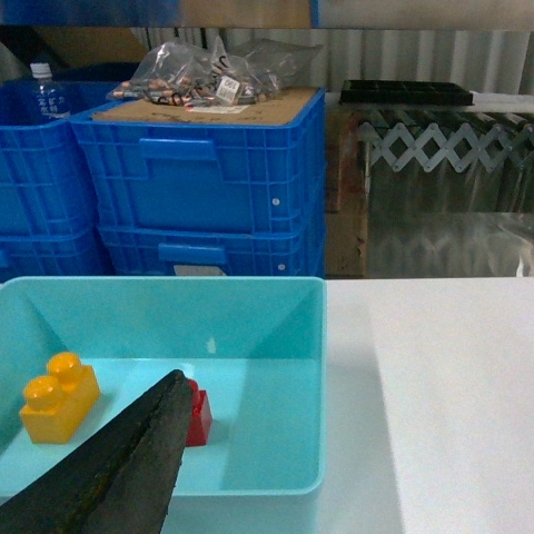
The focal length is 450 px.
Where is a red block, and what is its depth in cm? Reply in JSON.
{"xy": [200, 427], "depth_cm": 38.1}
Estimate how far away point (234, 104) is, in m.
0.79
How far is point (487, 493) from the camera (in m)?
0.36
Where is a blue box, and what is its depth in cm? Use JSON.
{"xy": [230, 178], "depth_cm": 63.1}
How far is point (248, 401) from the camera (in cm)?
43.8
